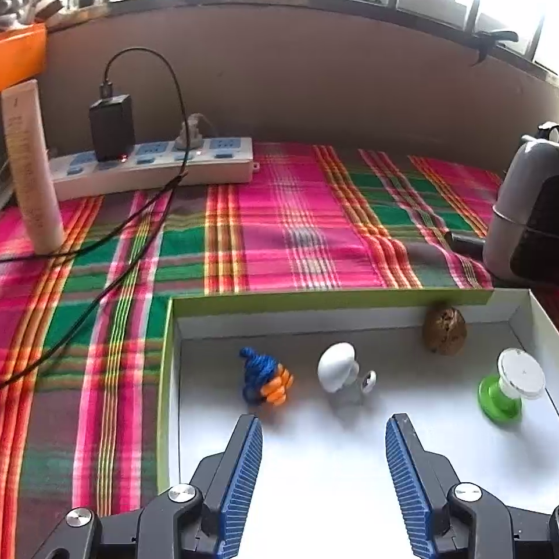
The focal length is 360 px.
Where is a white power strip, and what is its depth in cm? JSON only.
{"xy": [224, 159], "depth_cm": 31.4}
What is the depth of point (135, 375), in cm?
17.9
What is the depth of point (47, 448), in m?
0.140
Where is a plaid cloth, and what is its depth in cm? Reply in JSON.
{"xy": [76, 447], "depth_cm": 14.5}
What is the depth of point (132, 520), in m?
0.070
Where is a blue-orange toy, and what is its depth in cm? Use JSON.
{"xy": [266, 379], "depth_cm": 17.2}
